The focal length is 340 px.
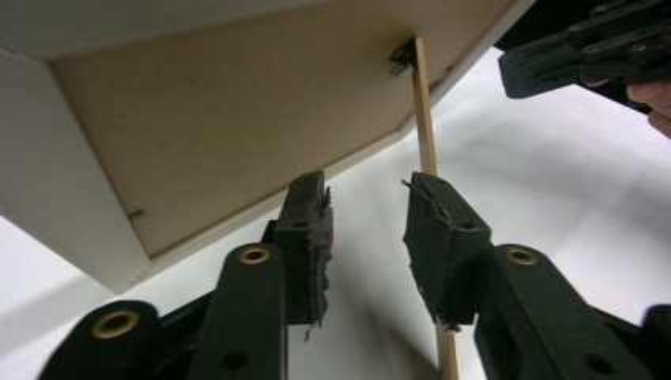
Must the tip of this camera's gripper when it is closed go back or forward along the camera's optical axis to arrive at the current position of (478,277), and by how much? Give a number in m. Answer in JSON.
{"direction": "back", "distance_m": 0.035}

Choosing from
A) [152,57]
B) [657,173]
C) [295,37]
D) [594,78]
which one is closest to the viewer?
[152,57]

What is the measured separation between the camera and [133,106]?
3.35 inches

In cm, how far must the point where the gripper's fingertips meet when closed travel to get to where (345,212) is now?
13.7

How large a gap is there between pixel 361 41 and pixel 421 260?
0.08 metres

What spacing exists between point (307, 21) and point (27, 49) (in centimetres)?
6.5

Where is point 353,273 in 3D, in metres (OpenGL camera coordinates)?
(0.012, -0.053, -0.216)

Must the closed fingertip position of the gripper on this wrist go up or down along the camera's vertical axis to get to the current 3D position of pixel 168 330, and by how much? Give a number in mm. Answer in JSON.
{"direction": "down", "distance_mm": 19}

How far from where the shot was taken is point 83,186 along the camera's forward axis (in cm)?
9.5

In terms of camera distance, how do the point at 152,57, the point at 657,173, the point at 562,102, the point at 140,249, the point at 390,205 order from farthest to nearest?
the point at 562,102
the point at 657,173
the point at 390,205
the point at 140,249
the point at 152,57

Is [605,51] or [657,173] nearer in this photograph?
[605,51]

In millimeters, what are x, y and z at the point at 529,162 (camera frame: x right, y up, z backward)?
(180, 25, -314)

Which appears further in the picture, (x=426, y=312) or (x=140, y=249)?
(x=426, y=312)

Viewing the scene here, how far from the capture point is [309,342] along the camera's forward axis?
7.27 inches

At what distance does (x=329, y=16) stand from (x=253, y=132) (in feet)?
0.18

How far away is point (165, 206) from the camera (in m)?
0.14

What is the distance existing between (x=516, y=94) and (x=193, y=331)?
0.763 feet

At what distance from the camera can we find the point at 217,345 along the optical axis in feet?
0.16

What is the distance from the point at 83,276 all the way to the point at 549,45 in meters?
0.32

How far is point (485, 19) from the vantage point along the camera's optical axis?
0.605 ft

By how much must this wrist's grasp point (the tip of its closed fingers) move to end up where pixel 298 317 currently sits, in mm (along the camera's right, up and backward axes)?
(-19, -23, 33)

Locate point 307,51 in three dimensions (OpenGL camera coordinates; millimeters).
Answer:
(-8, 45, -110)

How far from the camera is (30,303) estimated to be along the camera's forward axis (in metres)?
0.19

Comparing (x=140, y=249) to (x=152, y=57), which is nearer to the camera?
(x=152, y=57)

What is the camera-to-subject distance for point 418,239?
95mm

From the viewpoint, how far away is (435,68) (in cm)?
20.5

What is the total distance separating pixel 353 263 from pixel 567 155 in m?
0.25
